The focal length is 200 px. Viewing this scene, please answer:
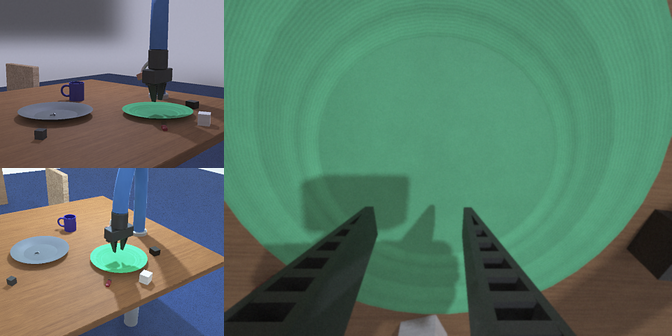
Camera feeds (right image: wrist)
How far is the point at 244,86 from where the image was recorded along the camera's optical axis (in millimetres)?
100

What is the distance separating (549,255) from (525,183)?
0.06 metres

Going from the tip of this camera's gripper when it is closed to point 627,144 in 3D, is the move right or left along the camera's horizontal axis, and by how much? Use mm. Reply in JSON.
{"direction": "right", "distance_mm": 113}

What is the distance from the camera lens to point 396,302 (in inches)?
6.60

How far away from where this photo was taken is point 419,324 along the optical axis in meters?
0.20

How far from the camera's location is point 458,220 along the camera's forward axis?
0.15 m

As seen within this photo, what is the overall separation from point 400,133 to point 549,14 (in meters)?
0.09

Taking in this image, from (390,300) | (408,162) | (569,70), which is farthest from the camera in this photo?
(390,300)

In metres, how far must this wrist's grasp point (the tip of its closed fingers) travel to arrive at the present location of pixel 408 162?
0.05

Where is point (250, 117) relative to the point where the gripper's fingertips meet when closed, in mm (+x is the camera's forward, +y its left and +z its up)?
(17, 90, 50)

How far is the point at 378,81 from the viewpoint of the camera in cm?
10.8

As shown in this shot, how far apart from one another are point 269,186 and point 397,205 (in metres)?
0.08

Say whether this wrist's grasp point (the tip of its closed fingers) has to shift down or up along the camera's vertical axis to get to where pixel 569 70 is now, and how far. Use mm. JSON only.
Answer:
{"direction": "up", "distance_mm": 72}

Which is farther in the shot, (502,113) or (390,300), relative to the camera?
(390,300)

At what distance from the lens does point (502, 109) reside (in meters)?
0.12

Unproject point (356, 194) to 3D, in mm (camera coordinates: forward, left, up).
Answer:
(138, 62, -18)

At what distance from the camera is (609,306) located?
203 mm

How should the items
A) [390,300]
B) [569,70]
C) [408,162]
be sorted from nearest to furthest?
[569,70] → [408,162] → [390,300]

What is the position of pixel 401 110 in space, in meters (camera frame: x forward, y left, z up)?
(0.115, 0.026, 0.032)

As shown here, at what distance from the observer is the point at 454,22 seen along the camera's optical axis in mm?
96

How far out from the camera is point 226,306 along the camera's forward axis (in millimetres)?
193

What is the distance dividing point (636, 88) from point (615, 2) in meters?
0.04

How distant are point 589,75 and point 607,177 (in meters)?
0.06

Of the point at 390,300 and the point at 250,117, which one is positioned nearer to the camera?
the point at 250,117

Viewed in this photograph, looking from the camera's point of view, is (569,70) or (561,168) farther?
(561,168)

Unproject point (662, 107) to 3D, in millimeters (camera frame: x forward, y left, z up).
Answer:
(103, -108, 30)

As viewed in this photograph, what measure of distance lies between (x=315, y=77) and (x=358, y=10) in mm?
39
